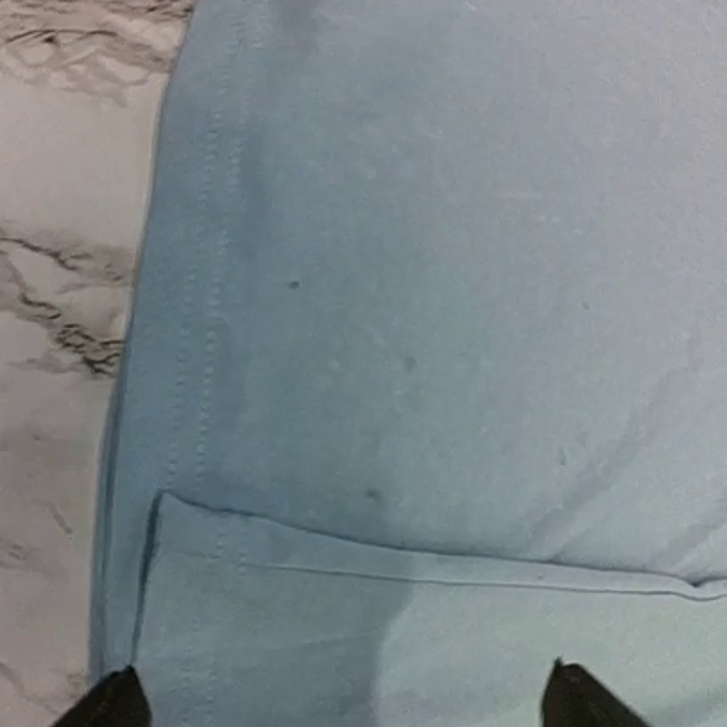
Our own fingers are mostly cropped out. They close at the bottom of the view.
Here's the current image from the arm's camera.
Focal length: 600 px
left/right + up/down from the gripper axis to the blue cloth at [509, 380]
47 mm to the right, 21 mm up.
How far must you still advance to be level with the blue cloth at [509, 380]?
~90 mm.
